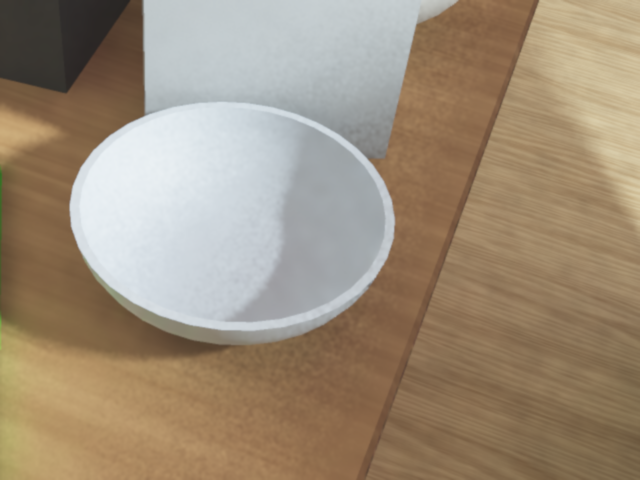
Estimate the camera's range to the spot at pixel x=175, y=428. No need to be exact.
around 0.28 m
Please tell me the depth of the bowl seen at x=231, y=222 as seen from the camera. No need to be exact.
around 0.34 m
So how far away from us is the spot at pixel x=52, y=387 in this picture? No need to be exact.
around 0.29 m
From the viewpoint of this shot, is the spot at pixel x=434, y=193 under 0.2 m away? Answer yes or no.
no
Need to know if the spot at pixel x=603, y=464 is further from the camera than the spot at pixel x=194, y=157. Answer yes or no.
yes
